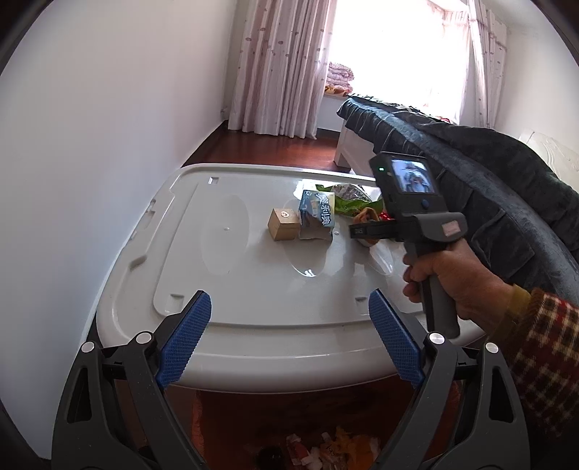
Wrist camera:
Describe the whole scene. A white table with rounded corners stands in a room with pale walls, a reddish-brown floor and a bright curtained window. A few small items sit near the table's far side, and a hand reaches in from the right holding a black device with a screen. A dark cover is draped over something large on the right, and black gripper fingers with blue pads show at the bottom.
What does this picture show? A person's hand holds a black handheld device over a white table with a few small items on it, in a bright room.
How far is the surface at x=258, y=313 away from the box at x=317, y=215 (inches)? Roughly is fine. It comes to 6 inches.
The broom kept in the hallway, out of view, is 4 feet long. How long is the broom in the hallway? The broom is 4 feet long.
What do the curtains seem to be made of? They seem to be made of fabric.
